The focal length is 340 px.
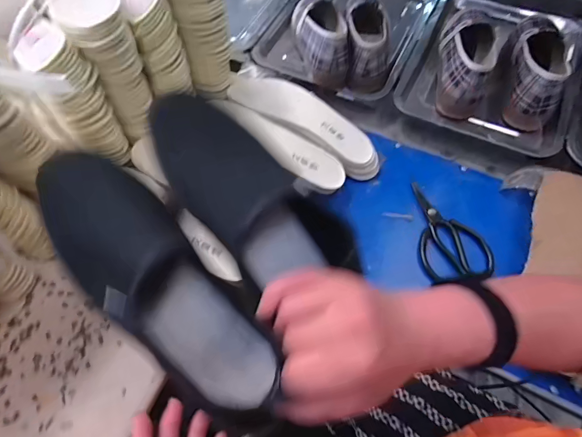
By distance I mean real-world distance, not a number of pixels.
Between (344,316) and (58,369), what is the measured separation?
39.5 cm

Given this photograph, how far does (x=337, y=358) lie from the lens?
0.18 meters

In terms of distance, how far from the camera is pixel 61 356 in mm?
399

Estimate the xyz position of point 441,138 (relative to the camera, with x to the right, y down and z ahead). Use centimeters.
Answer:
(26.4, -13.9, 63.2)

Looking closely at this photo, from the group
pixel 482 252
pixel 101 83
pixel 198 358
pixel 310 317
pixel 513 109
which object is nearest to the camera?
pixel 310 317

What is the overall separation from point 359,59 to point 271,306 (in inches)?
20.13

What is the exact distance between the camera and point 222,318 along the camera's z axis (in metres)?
0.25

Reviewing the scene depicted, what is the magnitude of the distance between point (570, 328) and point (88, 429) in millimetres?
488

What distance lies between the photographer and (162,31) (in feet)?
1.51

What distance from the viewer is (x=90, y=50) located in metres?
0.42

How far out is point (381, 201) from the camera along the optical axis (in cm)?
56.8

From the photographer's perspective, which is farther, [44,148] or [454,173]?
[454,173]

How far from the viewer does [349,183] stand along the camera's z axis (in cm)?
57.6

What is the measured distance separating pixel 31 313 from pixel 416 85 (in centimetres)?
70.6

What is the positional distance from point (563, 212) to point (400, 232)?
22.6 centimetres

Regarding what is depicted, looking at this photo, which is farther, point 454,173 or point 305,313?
point 454,173

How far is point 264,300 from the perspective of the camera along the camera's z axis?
21.3cm

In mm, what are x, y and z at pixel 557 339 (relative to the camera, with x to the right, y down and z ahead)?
(216, 100, 287)

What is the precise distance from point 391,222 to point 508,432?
33.2 cm

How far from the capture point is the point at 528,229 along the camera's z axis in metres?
0.52

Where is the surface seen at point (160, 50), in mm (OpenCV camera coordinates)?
(-180, -229, 472)

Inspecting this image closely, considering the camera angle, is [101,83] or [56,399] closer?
[56,399]

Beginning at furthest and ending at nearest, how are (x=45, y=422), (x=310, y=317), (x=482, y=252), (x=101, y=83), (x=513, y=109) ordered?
(x=513, y=109) > (x=482, y=252) > (x=101, y=83) > (x=45, y=422) > (x=310, y=317)
